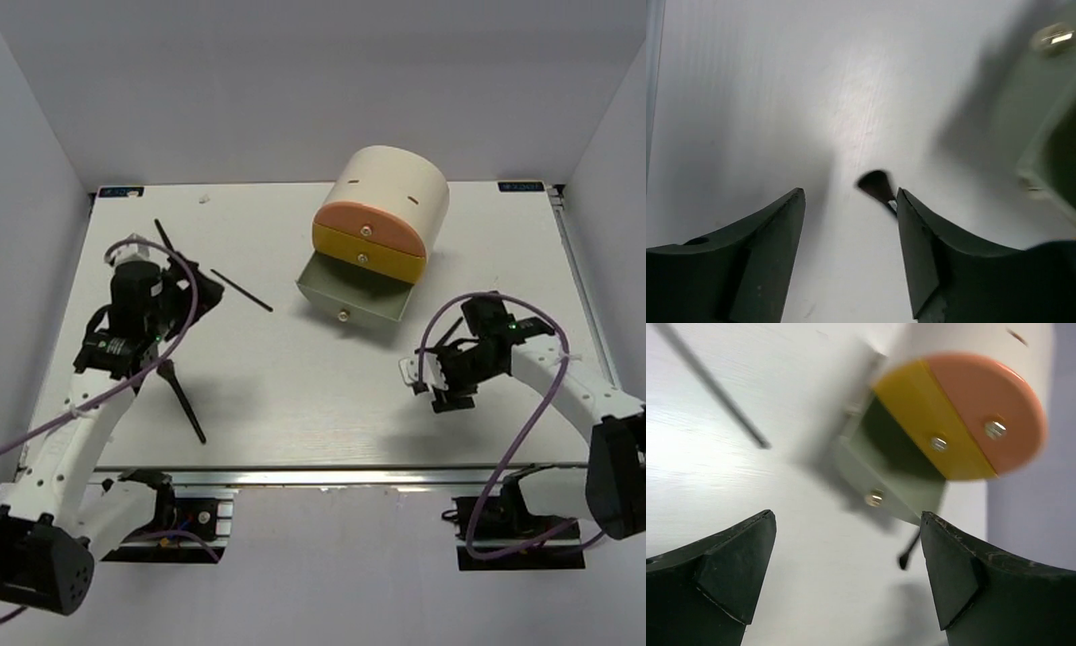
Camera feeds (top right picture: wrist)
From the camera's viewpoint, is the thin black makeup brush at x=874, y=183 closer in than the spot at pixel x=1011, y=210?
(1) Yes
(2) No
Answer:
(1)
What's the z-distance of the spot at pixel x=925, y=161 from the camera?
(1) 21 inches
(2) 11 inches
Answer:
(2)
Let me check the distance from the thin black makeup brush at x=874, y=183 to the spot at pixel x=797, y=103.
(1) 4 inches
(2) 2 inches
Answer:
(1)
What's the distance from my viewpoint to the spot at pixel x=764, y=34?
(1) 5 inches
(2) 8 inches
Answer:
(2)
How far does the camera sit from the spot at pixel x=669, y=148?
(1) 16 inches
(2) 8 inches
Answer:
(2)
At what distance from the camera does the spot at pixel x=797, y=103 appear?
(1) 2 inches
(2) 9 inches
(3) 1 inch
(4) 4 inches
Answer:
(2)
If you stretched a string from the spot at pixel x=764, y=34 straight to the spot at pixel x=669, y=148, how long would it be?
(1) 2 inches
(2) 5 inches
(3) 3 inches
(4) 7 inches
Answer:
(2)
